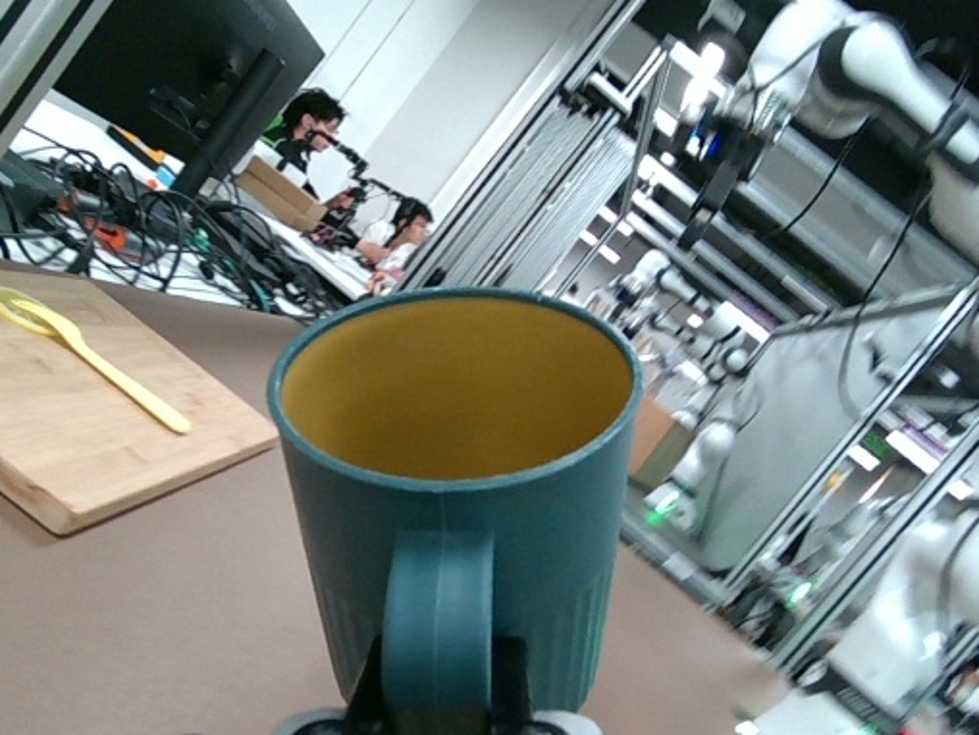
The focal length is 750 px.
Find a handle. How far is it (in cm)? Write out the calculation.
Pixel: (438, 598)
Opposite edges: (384, 690), (490, 690)
Size in the image = 490 − 384 = 106 px
Actual size ≈ 1.6 cm
Depth = focal length × actual size ÷ size in the image = 750 × 1.6 ÷ 106 = 11.3 cm
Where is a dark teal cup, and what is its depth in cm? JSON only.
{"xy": [455, 425], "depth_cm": 19.2}
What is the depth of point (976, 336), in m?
1.015
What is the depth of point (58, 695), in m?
0.308
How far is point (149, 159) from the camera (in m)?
1.220
